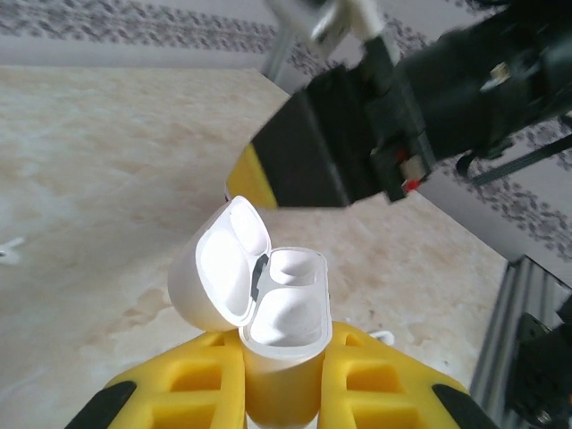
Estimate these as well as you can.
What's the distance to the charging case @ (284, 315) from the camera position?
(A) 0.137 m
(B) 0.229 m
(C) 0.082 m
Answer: C
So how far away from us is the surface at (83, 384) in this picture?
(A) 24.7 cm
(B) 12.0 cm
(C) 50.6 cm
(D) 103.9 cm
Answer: A
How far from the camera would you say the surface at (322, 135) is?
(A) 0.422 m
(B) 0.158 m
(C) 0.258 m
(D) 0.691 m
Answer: B
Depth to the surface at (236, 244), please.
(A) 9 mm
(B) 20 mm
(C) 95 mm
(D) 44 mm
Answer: C
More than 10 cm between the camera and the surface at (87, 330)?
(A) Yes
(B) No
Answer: A
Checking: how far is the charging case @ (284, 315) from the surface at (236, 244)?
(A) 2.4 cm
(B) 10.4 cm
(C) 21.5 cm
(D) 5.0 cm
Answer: A
